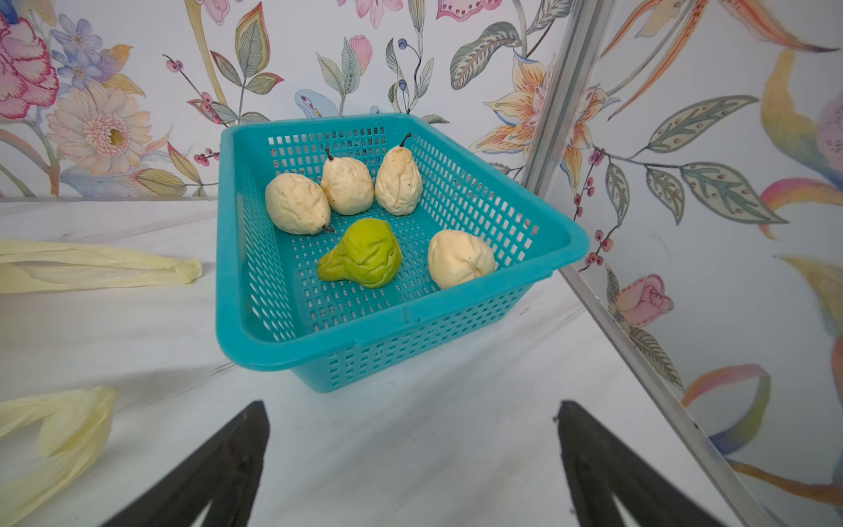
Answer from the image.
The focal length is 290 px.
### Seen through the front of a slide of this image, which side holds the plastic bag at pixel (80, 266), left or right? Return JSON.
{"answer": "left"}

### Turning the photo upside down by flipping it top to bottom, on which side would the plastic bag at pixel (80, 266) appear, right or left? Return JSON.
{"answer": "left"}

